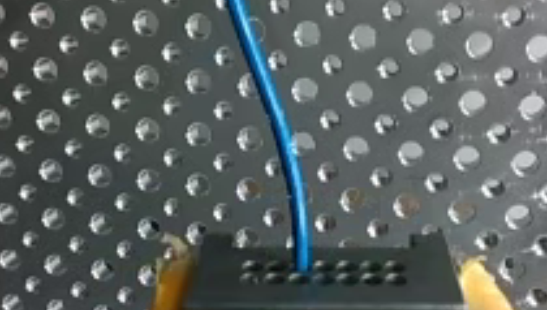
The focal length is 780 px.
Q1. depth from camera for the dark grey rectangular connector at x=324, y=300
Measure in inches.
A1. 4.9 in

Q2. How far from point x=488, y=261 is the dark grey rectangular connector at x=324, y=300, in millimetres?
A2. 175 mm

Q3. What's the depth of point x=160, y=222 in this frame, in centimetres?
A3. 31.0 cm

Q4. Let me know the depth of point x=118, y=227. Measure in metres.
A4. 0.314 m

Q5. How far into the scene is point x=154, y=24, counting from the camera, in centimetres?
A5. 29.3 cm

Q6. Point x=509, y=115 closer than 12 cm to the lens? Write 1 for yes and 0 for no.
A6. 0

